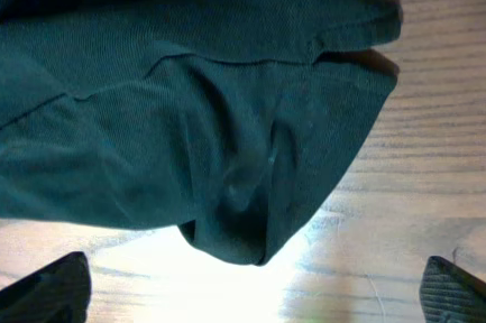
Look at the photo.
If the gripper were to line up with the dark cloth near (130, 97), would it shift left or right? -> Left
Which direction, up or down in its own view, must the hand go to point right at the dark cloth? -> Up
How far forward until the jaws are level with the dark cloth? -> 83mm
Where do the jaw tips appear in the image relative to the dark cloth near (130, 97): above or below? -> Below
